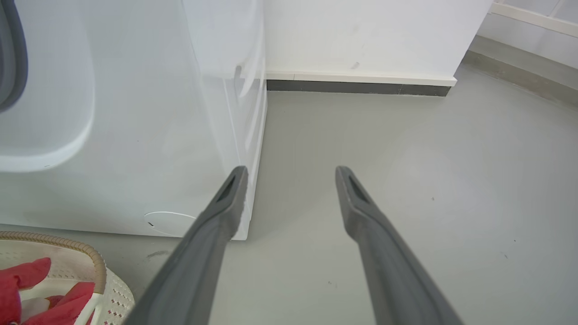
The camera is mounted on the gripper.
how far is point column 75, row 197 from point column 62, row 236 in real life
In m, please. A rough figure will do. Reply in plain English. I get 0.22 meters.
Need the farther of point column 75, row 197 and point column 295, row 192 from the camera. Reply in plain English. Point column 295, row 192 sits farther back.
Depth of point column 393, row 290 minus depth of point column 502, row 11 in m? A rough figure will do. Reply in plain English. That's about -0.94 meters.
